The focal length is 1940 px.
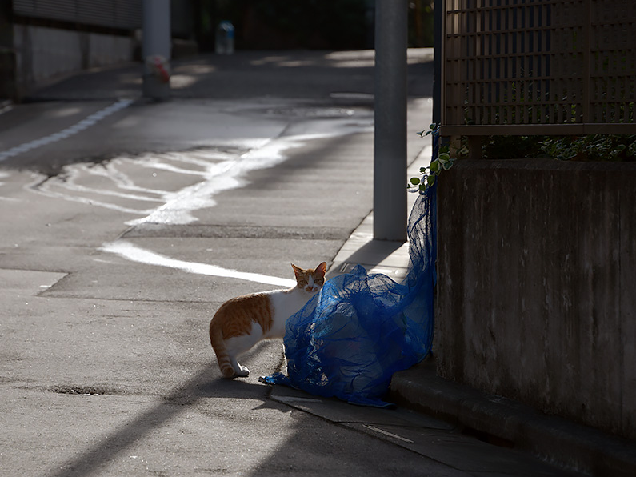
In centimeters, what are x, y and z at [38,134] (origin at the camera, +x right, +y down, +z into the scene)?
(-570, -211, 3955)

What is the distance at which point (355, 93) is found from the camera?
51.0m

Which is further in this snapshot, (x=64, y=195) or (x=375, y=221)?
(x=64, y=195)

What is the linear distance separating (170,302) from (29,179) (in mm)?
14420

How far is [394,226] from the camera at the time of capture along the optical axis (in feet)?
71.4

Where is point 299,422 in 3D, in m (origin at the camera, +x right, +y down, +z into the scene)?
(-0.10, 1.03, 10.86)

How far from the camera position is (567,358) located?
10465mm

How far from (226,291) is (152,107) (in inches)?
1136

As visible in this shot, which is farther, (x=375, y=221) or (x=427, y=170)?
(x=375, y=221)

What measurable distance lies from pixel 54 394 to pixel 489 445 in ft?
8.56

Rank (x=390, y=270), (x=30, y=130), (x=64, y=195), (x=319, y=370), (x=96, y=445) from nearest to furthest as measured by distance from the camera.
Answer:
(x=96, y=445) < (x=319, y=370) < (x=390, y=270) < (x=64, y=195) < (x=30, y=130)

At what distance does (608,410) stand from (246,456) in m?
1.93

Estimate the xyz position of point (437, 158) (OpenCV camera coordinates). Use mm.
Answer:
(788, -531, 12835)

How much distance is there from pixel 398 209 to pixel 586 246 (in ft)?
38.0

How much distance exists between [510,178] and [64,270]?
9.12 m

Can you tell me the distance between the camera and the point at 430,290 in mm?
12725

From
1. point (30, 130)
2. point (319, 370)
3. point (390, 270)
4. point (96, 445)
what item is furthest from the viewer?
point (30, 130)

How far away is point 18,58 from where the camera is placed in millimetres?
49906

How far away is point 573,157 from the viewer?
10.8 meters

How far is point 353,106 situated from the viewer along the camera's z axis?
46.1 meters

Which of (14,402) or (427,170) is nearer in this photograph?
(14,402)

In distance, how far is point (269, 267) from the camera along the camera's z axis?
764 inches

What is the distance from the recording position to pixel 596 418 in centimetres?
1019
